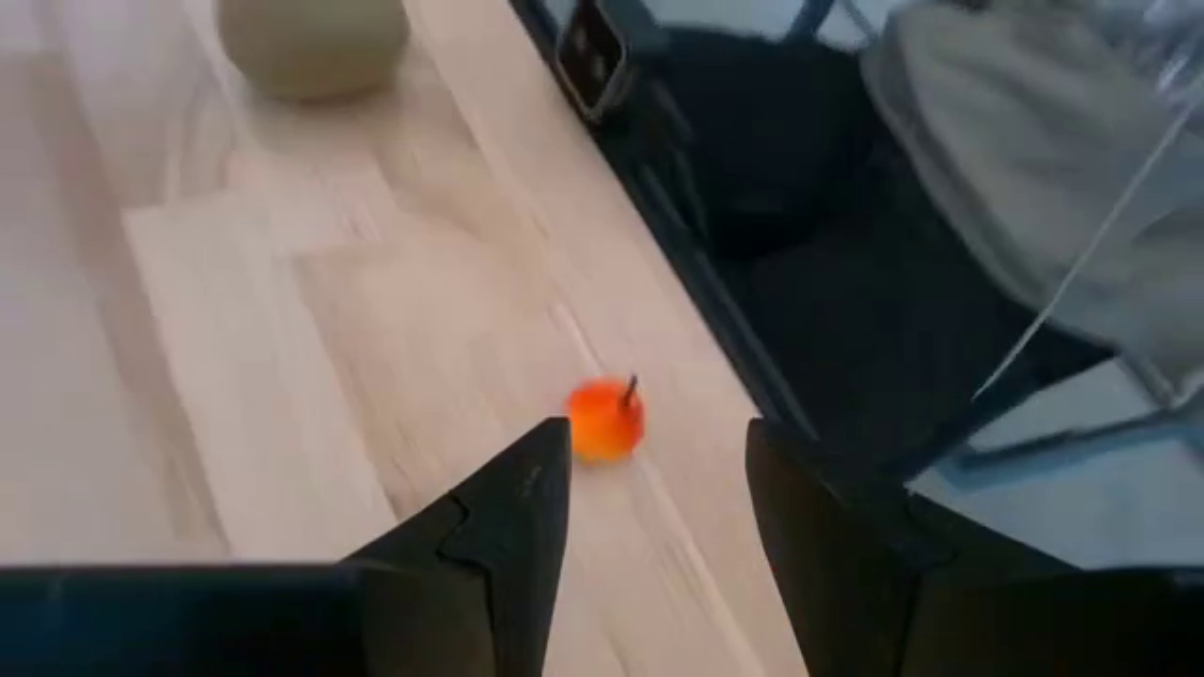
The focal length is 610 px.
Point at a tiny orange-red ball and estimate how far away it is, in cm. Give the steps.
Position in the image: (604, 418)
Edge pixels: (605, 377), (605, 461)
Span in the image = 461 - 377 = 84 px
True span: about 3.2 cm
Distance = focal length * true span / span in the image = 610 * 3.2 / 84 = 23.2 cm
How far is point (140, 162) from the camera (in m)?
0.222
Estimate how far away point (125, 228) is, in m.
0.210
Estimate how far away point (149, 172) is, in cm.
22.2
